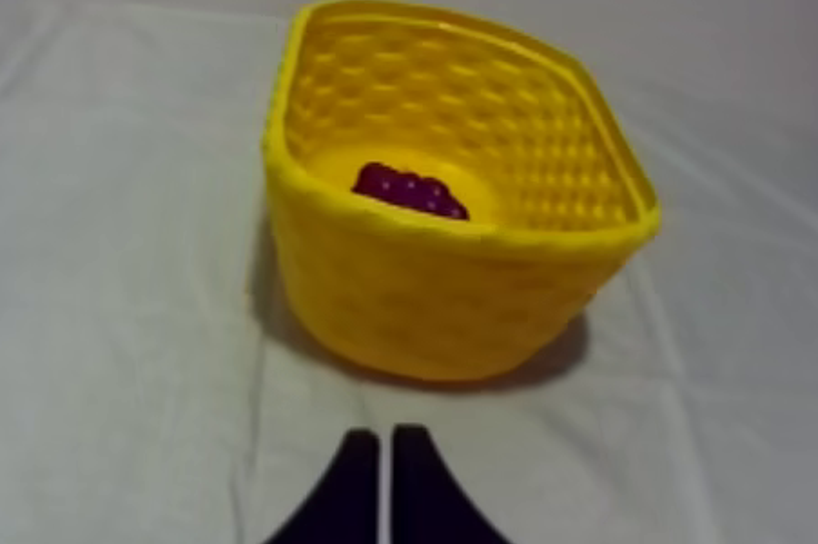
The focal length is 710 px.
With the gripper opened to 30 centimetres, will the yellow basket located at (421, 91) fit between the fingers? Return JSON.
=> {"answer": true}
